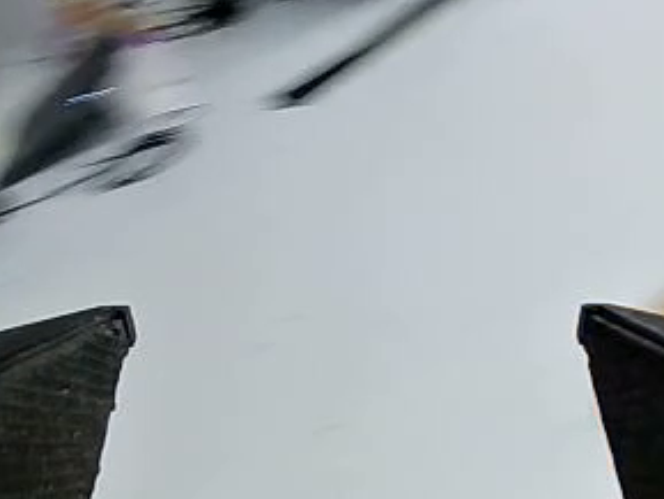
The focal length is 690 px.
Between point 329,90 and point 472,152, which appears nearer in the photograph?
point 472,152

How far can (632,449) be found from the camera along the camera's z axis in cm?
8.4

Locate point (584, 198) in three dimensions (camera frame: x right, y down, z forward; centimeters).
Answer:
(13.5, -2.7, 37.2)

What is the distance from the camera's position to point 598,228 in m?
0.347

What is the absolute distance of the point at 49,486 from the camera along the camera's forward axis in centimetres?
7.6

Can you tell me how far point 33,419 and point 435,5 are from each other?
760 mm

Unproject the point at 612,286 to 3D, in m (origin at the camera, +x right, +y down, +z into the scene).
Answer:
(0.125, 0.017, 0.310)

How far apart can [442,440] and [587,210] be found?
16.0 cm

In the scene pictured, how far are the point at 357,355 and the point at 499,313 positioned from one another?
0.070 meters

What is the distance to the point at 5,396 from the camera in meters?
0.069

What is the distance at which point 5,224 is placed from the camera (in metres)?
0.693

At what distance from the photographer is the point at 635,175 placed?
37.4cm

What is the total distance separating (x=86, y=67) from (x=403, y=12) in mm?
430

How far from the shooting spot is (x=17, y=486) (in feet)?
0.229

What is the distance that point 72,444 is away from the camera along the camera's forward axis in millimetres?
81

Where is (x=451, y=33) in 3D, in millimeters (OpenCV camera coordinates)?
(115, -207, 675)

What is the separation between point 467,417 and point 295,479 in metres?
0.075

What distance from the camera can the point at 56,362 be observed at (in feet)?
0.258

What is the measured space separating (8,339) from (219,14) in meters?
1.134
